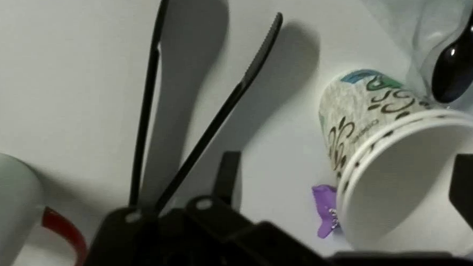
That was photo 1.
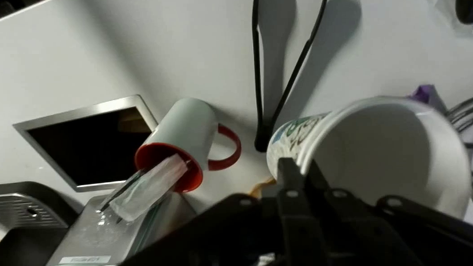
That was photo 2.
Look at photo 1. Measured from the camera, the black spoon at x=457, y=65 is 10 inches away.
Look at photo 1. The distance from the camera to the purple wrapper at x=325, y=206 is 13 inches.
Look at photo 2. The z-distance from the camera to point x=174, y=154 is 17 inches.
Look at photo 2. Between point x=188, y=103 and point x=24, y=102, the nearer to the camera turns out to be point x=188, y=103.
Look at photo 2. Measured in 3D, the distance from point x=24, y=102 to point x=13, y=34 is 5 inches.
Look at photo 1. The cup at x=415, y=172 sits 9 inches from the camera.
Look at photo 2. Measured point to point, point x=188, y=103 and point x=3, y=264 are 22 inches apart.
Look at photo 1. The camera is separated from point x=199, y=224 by 4 inches.
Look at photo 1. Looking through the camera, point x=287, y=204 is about 13 inches away.
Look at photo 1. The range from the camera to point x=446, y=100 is 11 inches.
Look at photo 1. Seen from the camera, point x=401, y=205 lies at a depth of 9 inches.
